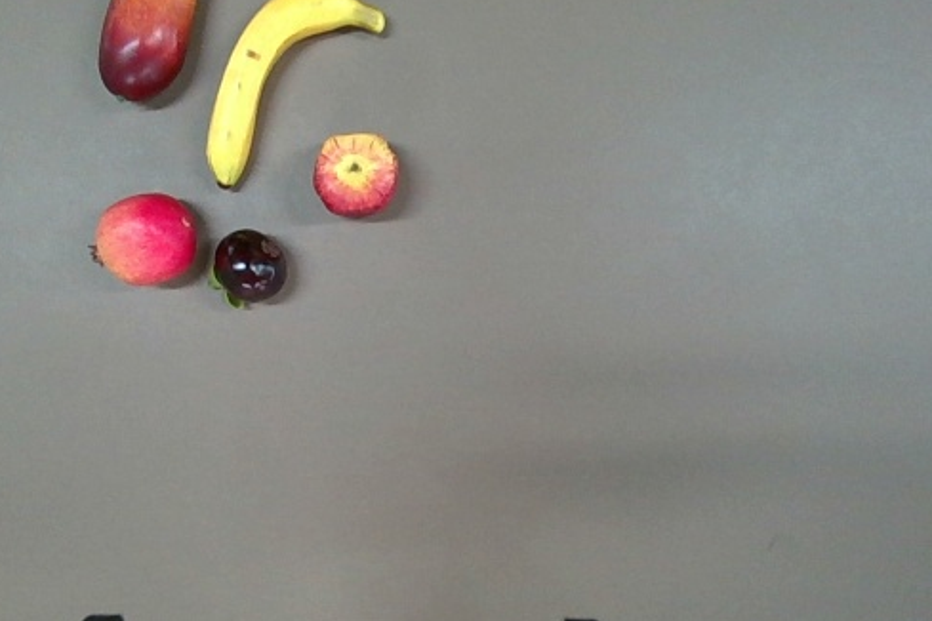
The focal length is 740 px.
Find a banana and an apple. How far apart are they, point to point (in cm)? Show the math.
Banana: pixel (309, 8), depth: about 58.7 cm
Apple: pixel (355, 164), depth: about 57.5 cm
Difference across the image: about 13.4 cm
Depth difference = 58.7 - 57.5 = 1.2 cm
Distance = sqrt(difference across the image^2 + depth difference^2) = sqrt(13.4^2 + 1.2^2) = 13.5 cm
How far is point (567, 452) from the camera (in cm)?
66.8
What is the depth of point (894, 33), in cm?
61.1
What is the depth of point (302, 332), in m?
0.657
